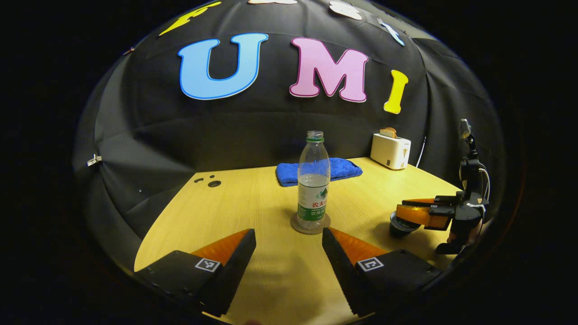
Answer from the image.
true width of the bottle near (314, 172): 55 millimetres.
distance between the blue towel near (346, 169) and the coaster near (326, 222): 315 millimetres.
the bottle near (314, 172) observed depth: 238 millimetres.
the coaster near (326, 222)/the blue towel near (346, 169) closer to camera: The coaster.
